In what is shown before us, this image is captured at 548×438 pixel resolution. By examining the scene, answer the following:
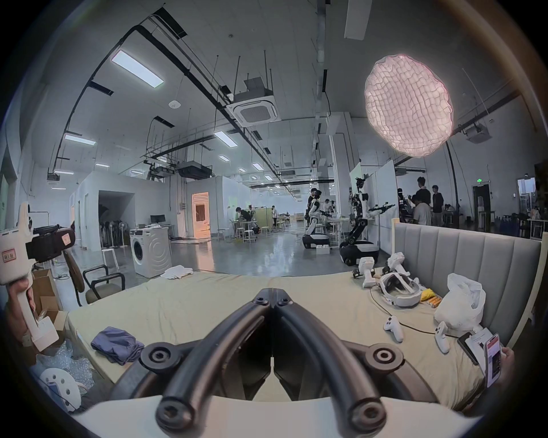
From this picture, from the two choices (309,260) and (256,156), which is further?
(256,156)

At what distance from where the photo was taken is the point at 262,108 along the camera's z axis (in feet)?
9.61

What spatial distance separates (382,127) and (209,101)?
5646mm

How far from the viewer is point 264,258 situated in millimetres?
3683

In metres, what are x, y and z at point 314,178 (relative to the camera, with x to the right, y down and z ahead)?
(2.020, -2.019, 7.698)

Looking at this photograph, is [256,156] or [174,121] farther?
[256,156]

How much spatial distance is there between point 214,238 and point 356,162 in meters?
6.77

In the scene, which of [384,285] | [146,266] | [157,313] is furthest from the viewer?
[146,266]

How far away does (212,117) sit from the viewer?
5.28 meters

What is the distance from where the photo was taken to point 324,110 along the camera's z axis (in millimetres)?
5286

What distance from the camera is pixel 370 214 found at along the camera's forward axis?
7.883 ft

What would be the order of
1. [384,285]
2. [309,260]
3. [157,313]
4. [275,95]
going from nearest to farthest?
[157,313] → [384,285] → [309,260] → [275,95]

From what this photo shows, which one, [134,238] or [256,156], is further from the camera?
[256,156]

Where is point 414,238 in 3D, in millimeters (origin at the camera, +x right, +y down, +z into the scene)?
(878, 121, 759)

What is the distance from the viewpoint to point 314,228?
4.23 meters

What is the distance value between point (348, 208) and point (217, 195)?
5643mm

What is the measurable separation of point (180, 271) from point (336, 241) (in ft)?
12.62

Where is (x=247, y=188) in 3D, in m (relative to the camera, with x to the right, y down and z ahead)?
(-1.362, -1.534, 7.975)

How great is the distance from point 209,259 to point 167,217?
498.9 cm

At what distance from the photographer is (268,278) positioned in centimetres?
116.3

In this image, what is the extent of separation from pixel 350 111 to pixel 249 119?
15.235ft

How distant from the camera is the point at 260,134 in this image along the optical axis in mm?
7119

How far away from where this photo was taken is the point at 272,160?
8244mm
